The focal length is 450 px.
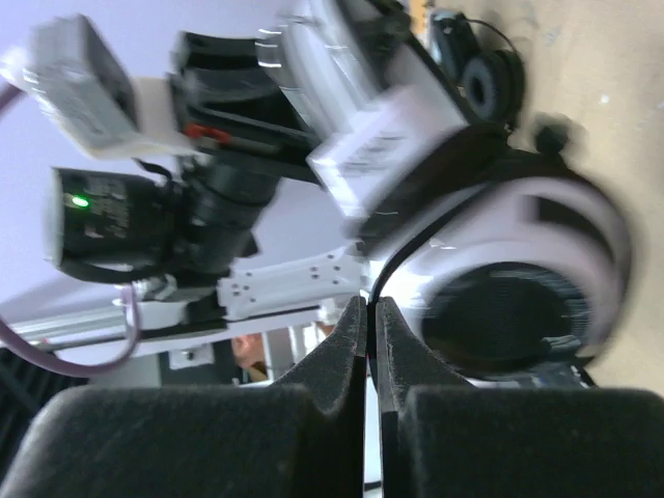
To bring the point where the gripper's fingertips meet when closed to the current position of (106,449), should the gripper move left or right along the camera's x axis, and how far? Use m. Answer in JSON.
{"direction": "left", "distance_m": 0.030}

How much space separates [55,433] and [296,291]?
549 mm

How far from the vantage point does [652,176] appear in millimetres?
279

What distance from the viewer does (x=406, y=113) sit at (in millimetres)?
148

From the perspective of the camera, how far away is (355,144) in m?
0.15

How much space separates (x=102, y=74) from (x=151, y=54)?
551 mm

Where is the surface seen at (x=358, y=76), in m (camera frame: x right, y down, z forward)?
(0.010, -0.060, 0.158)

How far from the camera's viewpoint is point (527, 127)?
42.1cm

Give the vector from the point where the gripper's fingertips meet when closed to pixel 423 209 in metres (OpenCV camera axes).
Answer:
(0.017, -0.031, 0.002)

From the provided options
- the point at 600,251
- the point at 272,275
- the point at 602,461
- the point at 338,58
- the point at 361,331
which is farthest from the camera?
the point at 272,275

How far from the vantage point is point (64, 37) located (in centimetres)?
20.4

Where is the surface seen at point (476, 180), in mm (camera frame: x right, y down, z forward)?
(48, -23, 147)

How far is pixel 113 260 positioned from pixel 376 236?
0.19m

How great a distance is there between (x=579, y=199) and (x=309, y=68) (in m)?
0.11

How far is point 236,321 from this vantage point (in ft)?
2.01

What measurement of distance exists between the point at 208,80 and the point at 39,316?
69.6cm

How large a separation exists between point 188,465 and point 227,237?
11.03 inches

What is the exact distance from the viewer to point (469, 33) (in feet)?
1.44

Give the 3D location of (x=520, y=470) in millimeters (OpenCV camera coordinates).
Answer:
(13, 15, 29)

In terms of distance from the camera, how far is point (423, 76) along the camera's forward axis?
259 millimetres

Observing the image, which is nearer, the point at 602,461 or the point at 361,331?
the point at 602,461

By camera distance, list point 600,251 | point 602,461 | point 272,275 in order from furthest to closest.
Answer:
point 272,275 → point 600,251 → point 602,461

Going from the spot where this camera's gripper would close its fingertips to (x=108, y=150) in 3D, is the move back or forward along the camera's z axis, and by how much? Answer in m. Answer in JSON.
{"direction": "forward", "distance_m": 0.079}

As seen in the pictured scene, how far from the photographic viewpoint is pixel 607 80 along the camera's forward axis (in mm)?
306

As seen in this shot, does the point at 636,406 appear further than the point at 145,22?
No

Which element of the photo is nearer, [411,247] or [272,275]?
[411,247]

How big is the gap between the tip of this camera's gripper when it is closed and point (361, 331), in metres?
0.04
